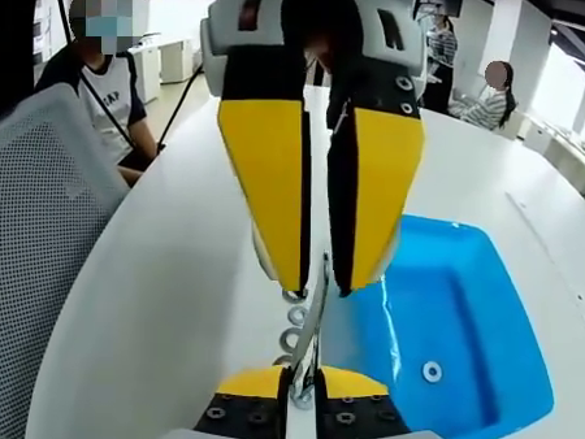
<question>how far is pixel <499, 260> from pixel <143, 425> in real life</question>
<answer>Approx. 280 mm.</answer>
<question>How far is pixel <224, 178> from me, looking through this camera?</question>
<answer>Approx. 309 mm.</answer>
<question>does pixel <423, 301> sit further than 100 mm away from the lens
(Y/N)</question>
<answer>Y.</answer>
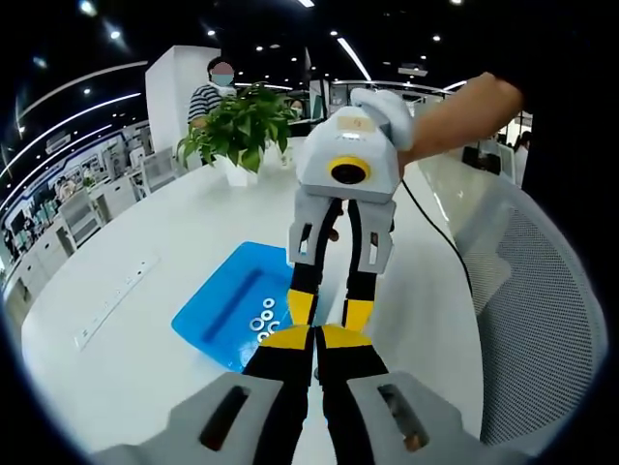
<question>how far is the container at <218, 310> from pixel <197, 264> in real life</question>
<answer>Approx. 136 mm.</answer>
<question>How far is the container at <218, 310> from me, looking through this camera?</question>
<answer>Approx. 236 mm.</answer>
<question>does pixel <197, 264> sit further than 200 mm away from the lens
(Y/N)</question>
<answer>Y.</answer>
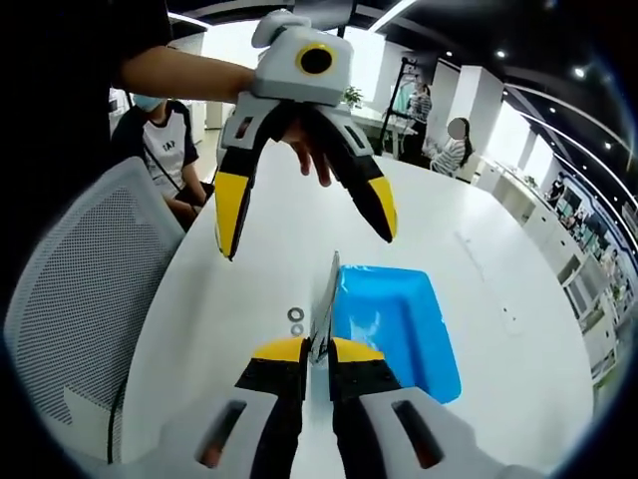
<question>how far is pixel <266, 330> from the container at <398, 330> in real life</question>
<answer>Approx. 161 mm.</answer>
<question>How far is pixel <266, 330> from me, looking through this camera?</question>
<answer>Approx. 218 mm.</answer>
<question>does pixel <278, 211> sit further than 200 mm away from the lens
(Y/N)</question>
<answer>Y.</answer>
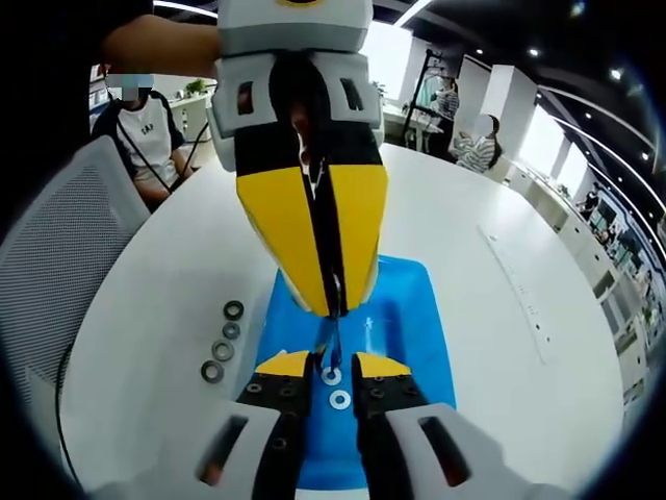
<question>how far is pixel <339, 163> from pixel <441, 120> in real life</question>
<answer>Approx. 2417 mm.</answer>
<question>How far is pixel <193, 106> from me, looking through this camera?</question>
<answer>Approx. 2062 mm.</answer>
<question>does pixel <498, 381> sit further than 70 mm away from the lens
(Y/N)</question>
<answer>Y.</answer>
